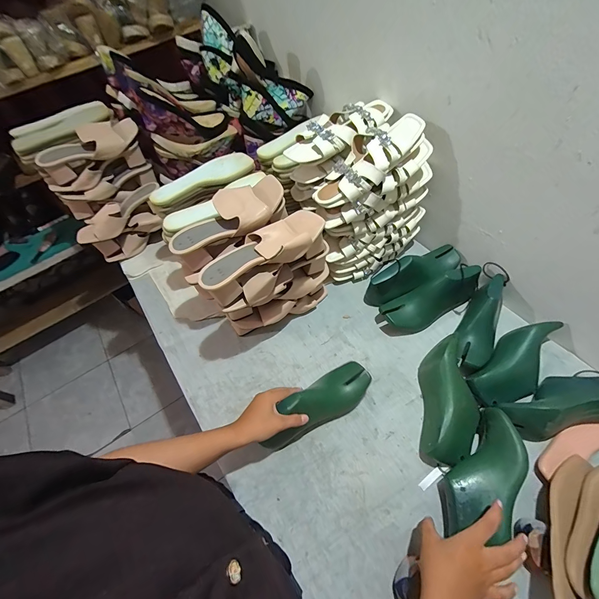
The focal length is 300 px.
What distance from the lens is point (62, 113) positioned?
0.791 metres

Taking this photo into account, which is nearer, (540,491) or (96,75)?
(540,491)

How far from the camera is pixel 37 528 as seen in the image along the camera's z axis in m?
0.184

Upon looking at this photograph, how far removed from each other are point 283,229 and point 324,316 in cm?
25.1

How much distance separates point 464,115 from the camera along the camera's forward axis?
1.773ft

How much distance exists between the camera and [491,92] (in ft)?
1.600

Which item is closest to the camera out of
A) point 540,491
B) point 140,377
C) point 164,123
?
point 540,491

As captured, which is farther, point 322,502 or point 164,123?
point 164,123

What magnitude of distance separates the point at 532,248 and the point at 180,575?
689 mm

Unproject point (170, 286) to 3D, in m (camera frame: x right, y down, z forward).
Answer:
(-0.334, -0.033, 0.786)

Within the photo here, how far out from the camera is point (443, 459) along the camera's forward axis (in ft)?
1.682

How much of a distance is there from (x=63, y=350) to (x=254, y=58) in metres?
1.571

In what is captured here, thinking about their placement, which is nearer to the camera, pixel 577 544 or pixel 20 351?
pixel 577 544

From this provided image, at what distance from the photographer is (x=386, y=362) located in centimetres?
64.3

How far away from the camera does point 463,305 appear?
0.701 m

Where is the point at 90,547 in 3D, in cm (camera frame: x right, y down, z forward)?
(-13.1, 15.5, 19.1)

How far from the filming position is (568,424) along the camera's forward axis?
0.522m

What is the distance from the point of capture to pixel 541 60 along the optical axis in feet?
1.371

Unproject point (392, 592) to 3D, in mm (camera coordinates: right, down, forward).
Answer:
(137, 429, 446)

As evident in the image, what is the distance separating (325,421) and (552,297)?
0.498 m

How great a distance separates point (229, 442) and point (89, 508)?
0.857 feet

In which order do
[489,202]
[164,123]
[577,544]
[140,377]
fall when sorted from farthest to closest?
1. [140,377]
2. [164,123]
3. [489,202]
4. [577,544]

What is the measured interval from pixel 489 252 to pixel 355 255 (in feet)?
0.920
